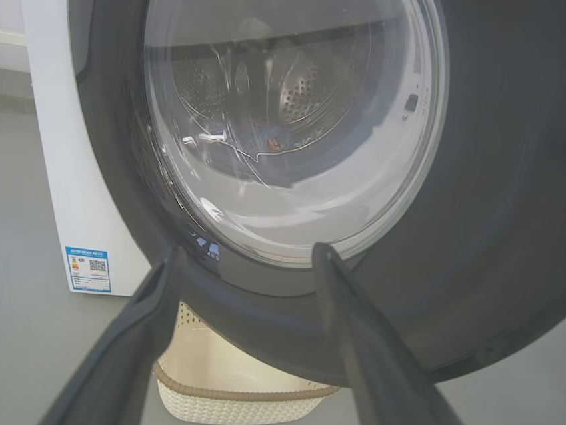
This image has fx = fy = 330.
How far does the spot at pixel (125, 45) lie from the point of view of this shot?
31.3 cm or so.
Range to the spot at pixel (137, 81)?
34.6 cm.
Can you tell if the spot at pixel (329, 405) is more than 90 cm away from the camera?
nope
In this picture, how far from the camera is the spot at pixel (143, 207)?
It's about 38.5 cm away.
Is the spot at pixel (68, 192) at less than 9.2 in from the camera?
nope
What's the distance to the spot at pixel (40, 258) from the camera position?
About 58.7 cm.
